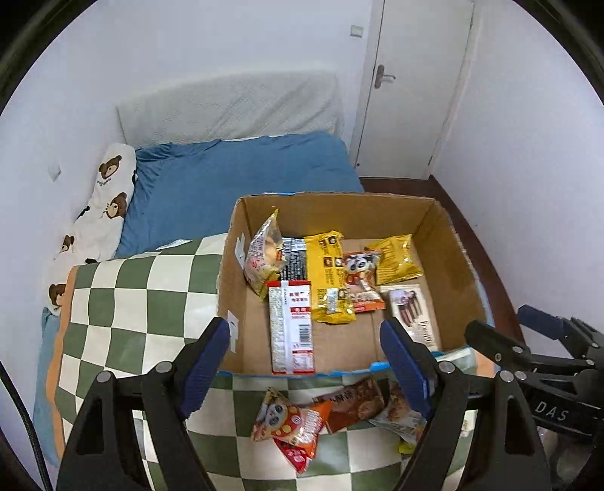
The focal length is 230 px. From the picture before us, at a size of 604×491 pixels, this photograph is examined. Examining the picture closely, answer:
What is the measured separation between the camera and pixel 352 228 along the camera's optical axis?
39.6cm

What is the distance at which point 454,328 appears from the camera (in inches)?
11.45

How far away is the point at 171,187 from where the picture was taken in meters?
1.026

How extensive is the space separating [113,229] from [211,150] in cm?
73.9

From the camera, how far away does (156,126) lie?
1132 mm

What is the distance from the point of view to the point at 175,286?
33.1 centimetres

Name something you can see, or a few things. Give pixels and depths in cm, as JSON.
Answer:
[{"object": "yellow pack", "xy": [327, 277], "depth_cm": 33.4}, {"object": "brown pack", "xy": [355, 403], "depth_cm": 26.5}, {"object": "orange panda pack", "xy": [290, 424], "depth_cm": 22.6}, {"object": "open cardboard box", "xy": [449, 264], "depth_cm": 32.0}, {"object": "bear-print pillow", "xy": [109, 199], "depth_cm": 83.5}, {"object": "green-and-white checkered blanket", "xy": [144, 302], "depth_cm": 31.1}]

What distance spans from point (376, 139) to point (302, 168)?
2.965ft

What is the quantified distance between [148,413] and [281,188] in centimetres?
105.5

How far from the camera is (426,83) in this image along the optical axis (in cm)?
119.0

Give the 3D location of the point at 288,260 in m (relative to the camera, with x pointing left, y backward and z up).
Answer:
(0.023, -0.353, -0.007)

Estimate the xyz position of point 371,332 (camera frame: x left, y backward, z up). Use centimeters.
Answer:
(-10.2, -32.7, -11.6)

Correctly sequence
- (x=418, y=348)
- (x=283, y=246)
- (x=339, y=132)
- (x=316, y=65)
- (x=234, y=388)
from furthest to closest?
(x=339, y=132) > (x=316, y=65) > (x=283, y=246) > (x=234, y=388) > (x=418, y=348)

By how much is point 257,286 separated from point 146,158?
1.434 meters

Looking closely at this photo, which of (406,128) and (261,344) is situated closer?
(261,344)

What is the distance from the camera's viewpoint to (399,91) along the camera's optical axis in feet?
4.181

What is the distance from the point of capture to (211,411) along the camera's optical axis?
0.827 ft

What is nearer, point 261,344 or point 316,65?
point 261,344
